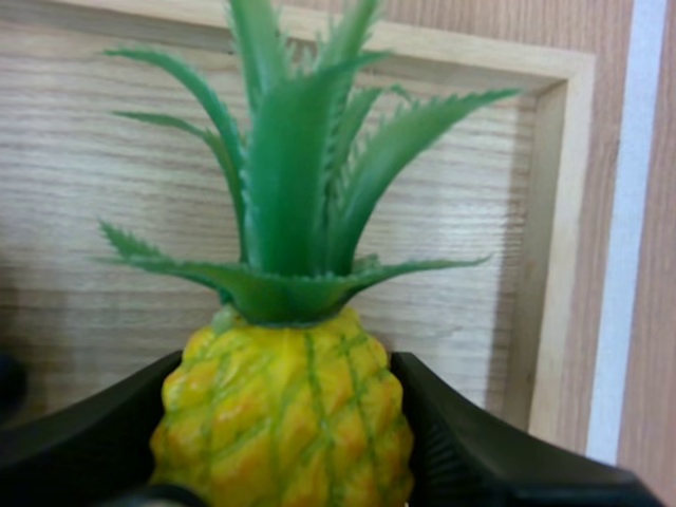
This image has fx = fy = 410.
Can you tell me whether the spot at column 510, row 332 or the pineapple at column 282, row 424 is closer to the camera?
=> The pineapple at column 282, row 424.
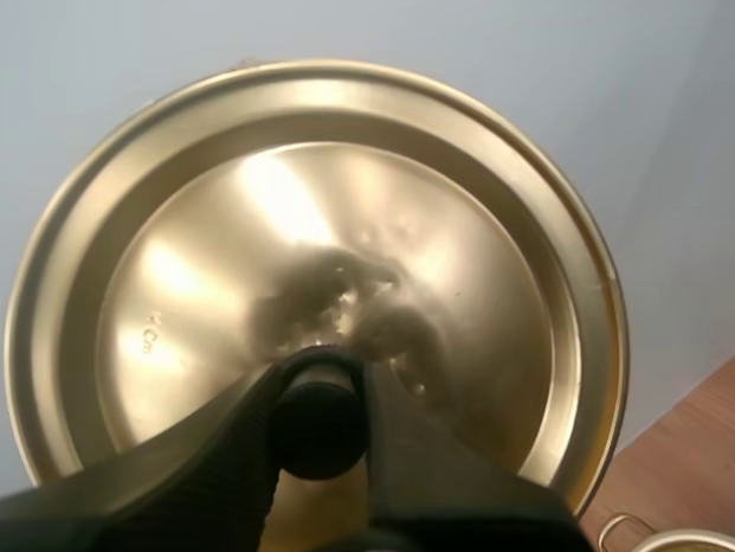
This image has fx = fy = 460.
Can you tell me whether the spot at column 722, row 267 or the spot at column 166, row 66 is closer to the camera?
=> The spot at column 166, row 66.
